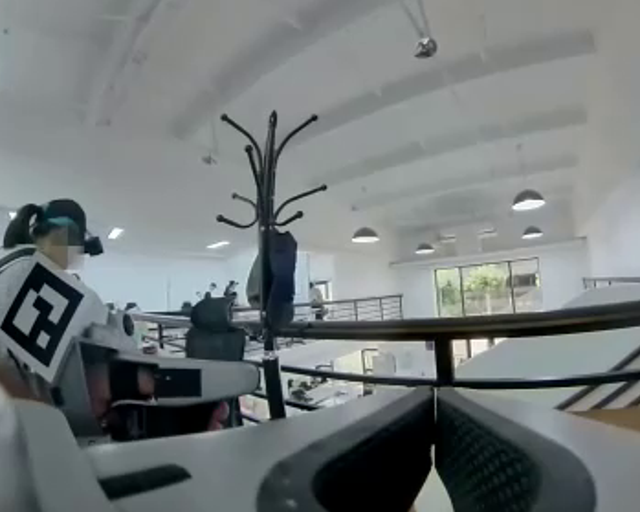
Guess how far the spot at pixel (391, 382) is from the lens. I need it in metres. 1.02
Guess how far the spot at pixel (206, 98) is from the lens. I need it in metres. 3.57
Guess how far the spot at pixel (514, 382) is from the lens. I need it in metres. 0.70
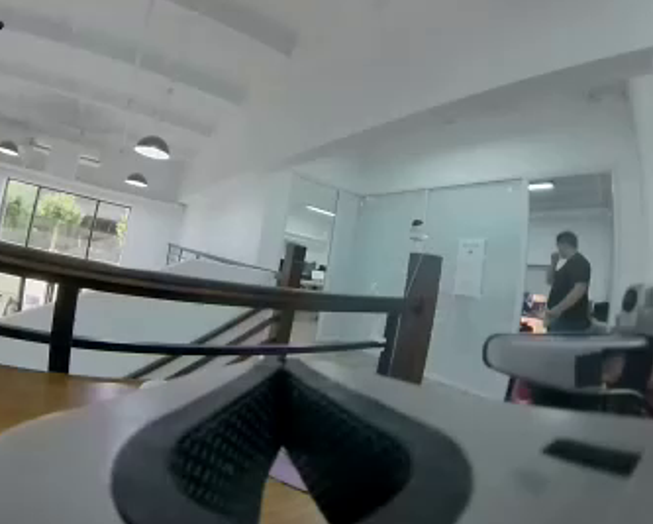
Guess how far the spot at pixel (257, 313) is from the lens. I need it in metres. 2.61
Guess how far the spot at pixel (404, 252) is from the lens. I need it in metres. 4.03
Guess how far the spot at pixel (304, 322) is from the lens. I need it in metres. 4.38
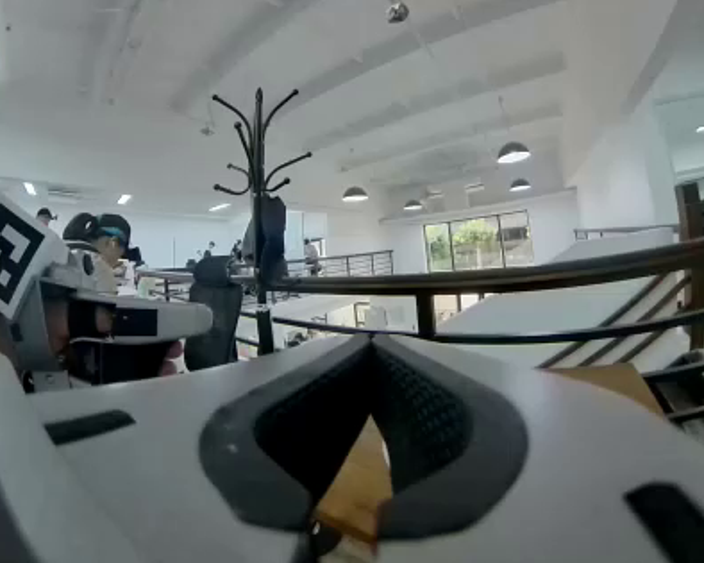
Guess how far the spot at pixel (449, 61) is from the lens. I need it in metres. 2.79
Guess how far the spot at pixel (529, 25) is from the lens. I need it in metres. 1.92
Guess how far the spot at pixel (451, 47) is from the lens. I need it in metres. 2.51
